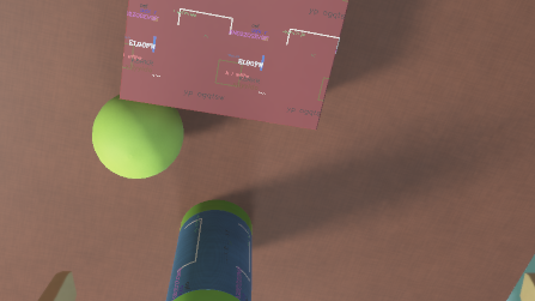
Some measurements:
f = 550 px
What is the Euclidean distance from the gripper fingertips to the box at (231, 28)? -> 25.2cm
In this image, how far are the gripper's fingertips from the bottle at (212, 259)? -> 30.1cm
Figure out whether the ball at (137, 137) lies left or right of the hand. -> left
